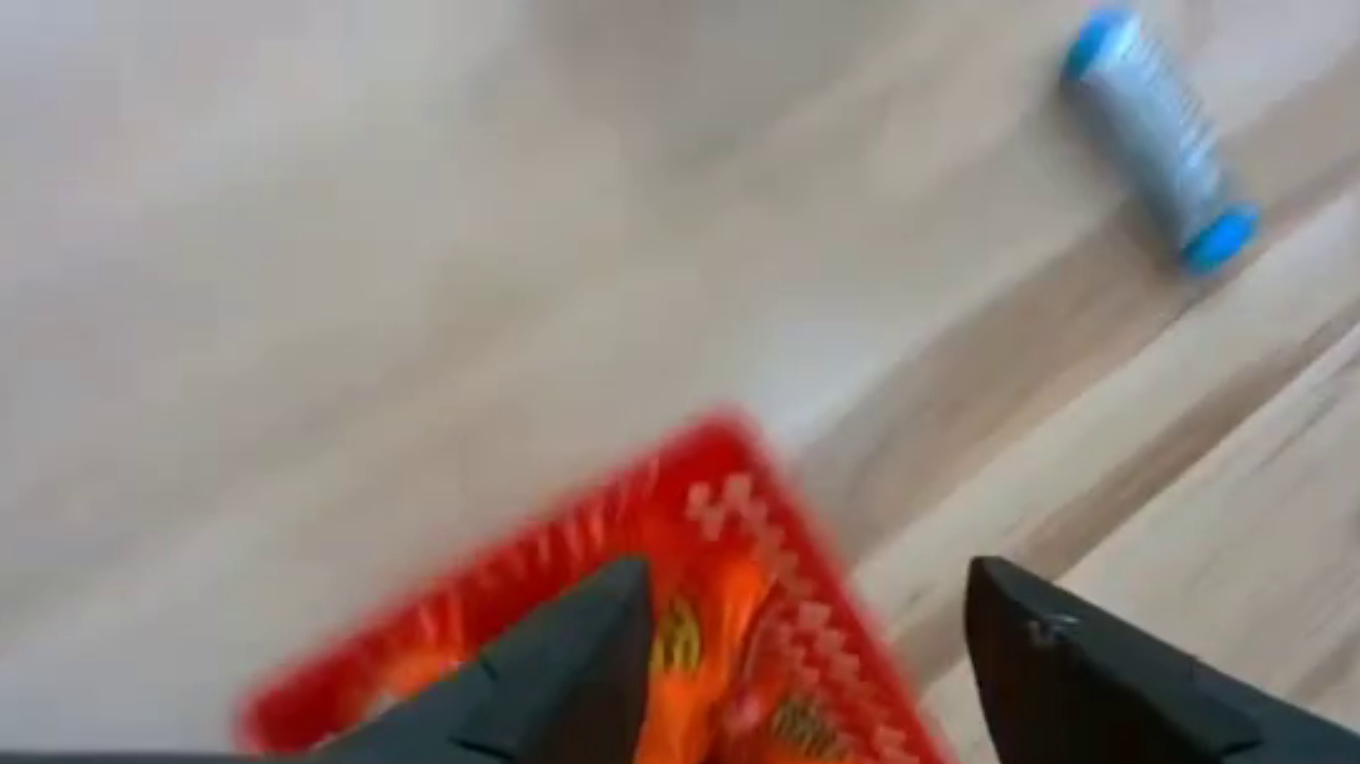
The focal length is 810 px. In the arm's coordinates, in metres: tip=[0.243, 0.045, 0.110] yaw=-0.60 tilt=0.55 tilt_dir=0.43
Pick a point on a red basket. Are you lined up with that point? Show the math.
Red basket: pixel (707, 479)
Spot straight below the gripper: (688, 580)
Error right in the image ~ 0.004 m
Error up in the image ~ 0.022 m
Image right, in the arm's axes = (cos(yaw), sin(yaw)) = (cos(-0.60), sin(-0.60)) = (0.825, -0.565)
Image up, in the arm's axes = (-sin(yaw), cos(yaw)) = (0.565, 0.825)
Move = error right * image right + error up * image up = 0.004 * (0.825, -0.565) + 0.022 * (0.565, 0.825) = (0.016, 0.016) m
Target = tip + move = (0.243, 0.045) + (0.016, 0.016) = (0.259, 0.061) m
Distance to move = sqrt(0.016**2 + 0.016**2) = 0.023 m
Lined up (within 0.02 m)? 0.023 >= 0.02, so no
